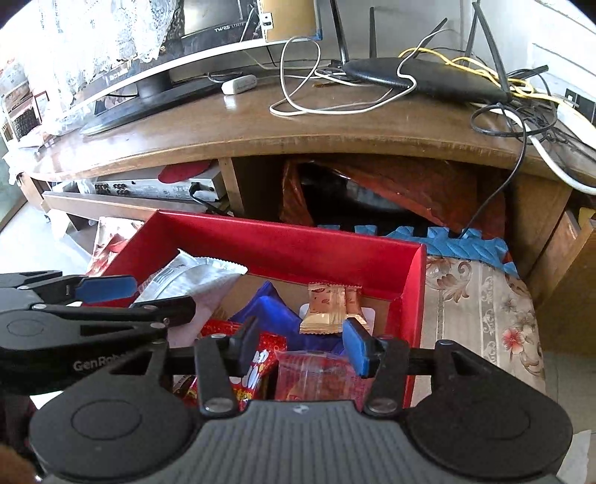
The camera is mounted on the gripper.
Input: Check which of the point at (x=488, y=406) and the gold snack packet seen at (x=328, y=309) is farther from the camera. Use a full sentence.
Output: Of the pair the point at (x=488, y=406) and the gold snack packet seen at (x=328, y=309), the one farther out is the gold snack packet seen at (x=328, y=309).
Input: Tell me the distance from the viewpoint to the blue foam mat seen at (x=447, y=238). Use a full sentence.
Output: Looking through the camera, the blue foam mat seen at (x=447, y=238) is about 29.3 cm away.
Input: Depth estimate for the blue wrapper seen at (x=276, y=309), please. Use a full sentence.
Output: The z-distance from the camera to the blue wrapper seen at (x=276, y=309) is 21.9 cm.
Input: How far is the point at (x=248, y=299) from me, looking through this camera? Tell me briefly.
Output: The camera depth at the point at (x=248, y=299) is 27.0 cm.
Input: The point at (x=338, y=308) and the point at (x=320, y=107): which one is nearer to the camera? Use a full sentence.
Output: Between the point at (x=338, y=308) and the point at (x=320, y=107), the lens is nearest to the point at (x=338, y=308).
